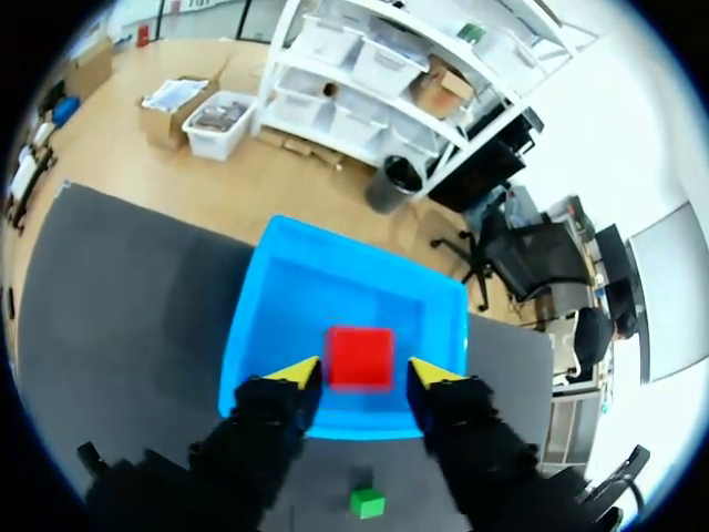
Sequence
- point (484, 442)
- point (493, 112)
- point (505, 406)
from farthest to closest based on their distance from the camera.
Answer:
point (493, 112), point (505, 406), point (484, 442)

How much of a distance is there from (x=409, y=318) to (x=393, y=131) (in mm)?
1125

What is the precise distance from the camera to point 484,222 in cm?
117.0

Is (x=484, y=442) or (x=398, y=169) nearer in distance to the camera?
(x=484, y=442)

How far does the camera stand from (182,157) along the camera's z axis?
2.889ft

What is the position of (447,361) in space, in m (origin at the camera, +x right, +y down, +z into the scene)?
(0.093, 0.102, 0.238)

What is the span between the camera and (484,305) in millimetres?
1465

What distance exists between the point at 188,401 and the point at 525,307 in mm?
2515

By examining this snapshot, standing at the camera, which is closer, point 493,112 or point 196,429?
point 196,429

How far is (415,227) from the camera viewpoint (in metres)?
1.456

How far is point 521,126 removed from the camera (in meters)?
1.005

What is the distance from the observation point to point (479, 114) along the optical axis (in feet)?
3.781

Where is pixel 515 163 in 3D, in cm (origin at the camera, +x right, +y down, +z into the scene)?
(94.9, -67.8, 113.0)

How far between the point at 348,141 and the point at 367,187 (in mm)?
297

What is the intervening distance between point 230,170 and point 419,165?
3.462 feet

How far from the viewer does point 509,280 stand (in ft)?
3.580

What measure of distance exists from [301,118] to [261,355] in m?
1.233

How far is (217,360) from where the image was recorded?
0.600ft

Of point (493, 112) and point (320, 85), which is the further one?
point (493, 112)

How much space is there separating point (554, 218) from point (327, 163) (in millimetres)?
2246

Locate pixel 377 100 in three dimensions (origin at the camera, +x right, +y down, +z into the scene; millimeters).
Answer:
(73, -990, 1090)

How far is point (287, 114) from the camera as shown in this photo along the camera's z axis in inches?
39.25

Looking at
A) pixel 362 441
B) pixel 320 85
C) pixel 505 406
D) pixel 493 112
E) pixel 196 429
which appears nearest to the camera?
pixel 196 429
